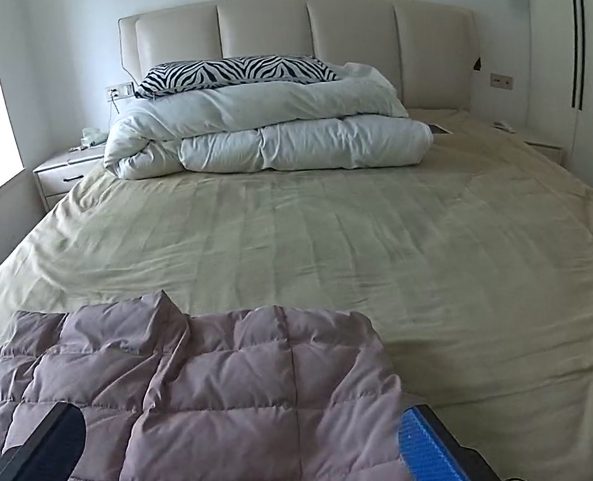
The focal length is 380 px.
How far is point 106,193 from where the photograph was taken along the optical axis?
916mm

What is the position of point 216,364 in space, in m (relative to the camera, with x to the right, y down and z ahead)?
(-0.060, 0.093, 0.272)

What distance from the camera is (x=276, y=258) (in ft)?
1.867

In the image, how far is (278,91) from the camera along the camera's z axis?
0.921 m

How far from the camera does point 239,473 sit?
0.197m

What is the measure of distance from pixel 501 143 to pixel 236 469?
4.607 ft

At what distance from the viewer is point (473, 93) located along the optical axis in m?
1.872

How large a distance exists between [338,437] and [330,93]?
864mm

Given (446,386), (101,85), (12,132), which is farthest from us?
(101,85)

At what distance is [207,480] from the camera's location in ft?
0.622

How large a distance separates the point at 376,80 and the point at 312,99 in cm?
18.6

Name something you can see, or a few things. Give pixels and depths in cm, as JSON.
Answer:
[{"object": "rolled white duvet", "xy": [271, 141], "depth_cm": 95.0}, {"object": "folded mauve quilted puffer jacket", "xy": [204, 445], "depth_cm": 20.8}, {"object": "beige-sheeted bed", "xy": [468, 273], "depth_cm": 55.4}]

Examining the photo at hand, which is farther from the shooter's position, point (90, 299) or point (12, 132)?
point (12, 132)

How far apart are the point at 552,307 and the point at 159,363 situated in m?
0.538

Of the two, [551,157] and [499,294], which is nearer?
[499,294]

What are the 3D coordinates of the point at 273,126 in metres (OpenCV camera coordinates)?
(-0.054, -0.298, 0.958)

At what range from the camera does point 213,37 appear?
158.9 cm

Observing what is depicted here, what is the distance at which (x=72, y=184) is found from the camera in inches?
63.97
